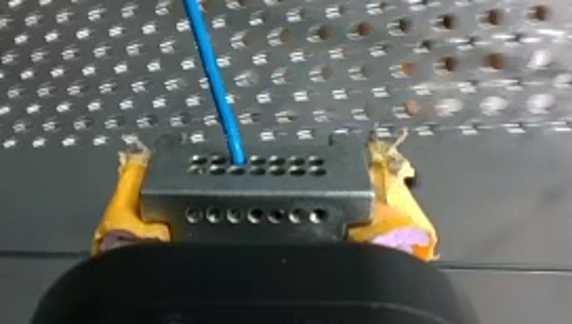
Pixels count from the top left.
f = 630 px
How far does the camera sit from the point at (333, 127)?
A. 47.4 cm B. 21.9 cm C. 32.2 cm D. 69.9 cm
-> C
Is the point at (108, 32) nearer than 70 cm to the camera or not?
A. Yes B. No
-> A
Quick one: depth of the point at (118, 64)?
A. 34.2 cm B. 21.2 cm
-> A
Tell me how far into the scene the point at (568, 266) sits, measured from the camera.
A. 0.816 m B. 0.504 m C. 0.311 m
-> C
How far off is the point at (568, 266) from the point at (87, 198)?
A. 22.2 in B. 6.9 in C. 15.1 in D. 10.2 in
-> D
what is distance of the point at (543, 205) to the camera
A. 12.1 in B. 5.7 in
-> A
